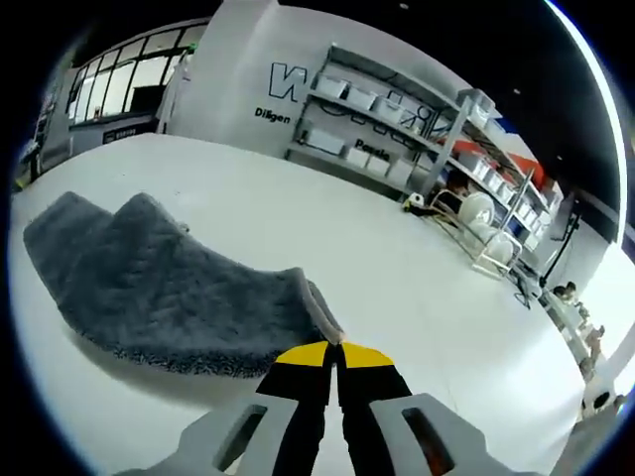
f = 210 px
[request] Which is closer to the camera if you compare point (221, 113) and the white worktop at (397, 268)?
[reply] The white worktop at (397, 268)
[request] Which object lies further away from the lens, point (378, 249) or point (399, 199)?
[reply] Point (399, 199)
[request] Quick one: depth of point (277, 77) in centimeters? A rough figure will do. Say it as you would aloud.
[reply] One hundred eighty-one centimetres
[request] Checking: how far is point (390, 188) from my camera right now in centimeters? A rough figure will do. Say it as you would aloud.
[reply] Two hundred sixty-one centimetres
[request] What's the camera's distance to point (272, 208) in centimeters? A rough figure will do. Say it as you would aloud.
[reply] Forty-two centimetres
